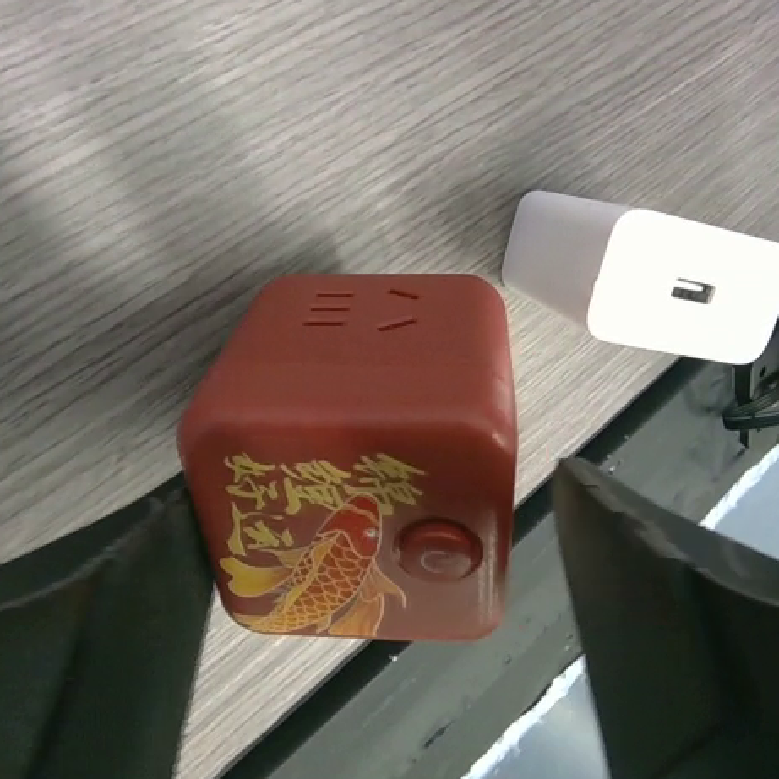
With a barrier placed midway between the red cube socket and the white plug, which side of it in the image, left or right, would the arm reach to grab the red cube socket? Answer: left
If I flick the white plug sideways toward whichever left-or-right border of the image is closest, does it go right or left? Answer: right
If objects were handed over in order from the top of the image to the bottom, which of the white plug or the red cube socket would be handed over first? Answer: the white plug
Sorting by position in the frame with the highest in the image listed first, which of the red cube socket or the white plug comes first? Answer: the white plug
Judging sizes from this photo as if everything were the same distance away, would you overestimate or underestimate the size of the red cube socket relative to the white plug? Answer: overestimate
